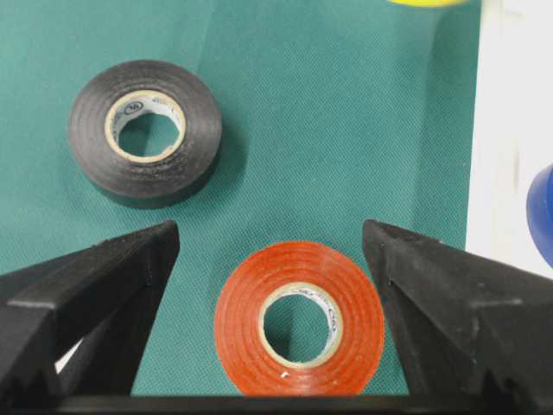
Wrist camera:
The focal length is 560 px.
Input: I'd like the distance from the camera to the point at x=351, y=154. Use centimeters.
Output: 28.1cm
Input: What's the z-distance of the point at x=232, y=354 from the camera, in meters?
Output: 0.229m
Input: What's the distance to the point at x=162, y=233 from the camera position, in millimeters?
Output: 141mm
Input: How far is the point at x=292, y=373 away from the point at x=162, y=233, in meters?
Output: 0.113m
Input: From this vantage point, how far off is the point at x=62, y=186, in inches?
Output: 10.3in
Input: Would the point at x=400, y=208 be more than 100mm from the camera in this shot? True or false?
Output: true
